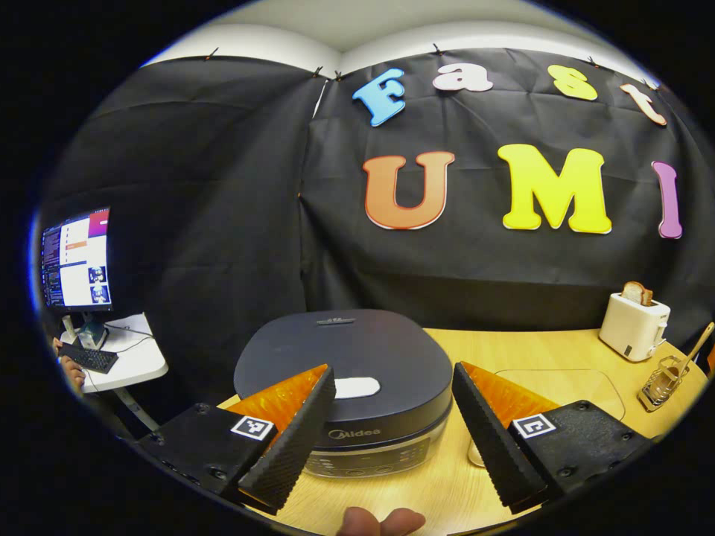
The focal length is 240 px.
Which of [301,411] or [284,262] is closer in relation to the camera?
[301,411]

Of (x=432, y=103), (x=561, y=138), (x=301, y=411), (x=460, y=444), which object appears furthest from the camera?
(x=432, y=103)

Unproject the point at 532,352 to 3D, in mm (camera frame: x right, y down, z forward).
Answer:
(423, 243, 432)

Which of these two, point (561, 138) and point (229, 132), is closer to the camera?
point (561, 138)

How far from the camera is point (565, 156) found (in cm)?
38.8

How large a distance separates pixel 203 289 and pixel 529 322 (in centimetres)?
108.6

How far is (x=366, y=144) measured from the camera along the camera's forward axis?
2.583ft

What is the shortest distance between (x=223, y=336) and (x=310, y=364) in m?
0.764

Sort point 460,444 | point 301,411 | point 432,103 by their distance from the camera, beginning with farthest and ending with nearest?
point 432,103 → point 460,444 → point 301,411

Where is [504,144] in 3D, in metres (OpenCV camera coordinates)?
(0.406, -0.419, 0.500)

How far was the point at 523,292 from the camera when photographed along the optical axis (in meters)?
0.540

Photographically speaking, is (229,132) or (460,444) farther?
(229,132)

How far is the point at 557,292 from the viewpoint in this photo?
48.1 cm

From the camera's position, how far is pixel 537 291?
51.6cm

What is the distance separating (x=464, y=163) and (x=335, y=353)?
67.9 centimetres

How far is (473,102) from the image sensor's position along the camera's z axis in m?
0.526

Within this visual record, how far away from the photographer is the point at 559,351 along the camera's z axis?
0.394 m

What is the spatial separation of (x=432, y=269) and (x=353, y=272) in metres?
0.271

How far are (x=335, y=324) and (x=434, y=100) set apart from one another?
0.870 meters

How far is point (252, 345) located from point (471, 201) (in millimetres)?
653

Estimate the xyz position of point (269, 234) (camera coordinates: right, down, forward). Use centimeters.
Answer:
(-33.8, -14.3, 84.8)

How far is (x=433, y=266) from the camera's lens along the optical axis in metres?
0.668

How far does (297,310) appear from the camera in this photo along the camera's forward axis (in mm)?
943
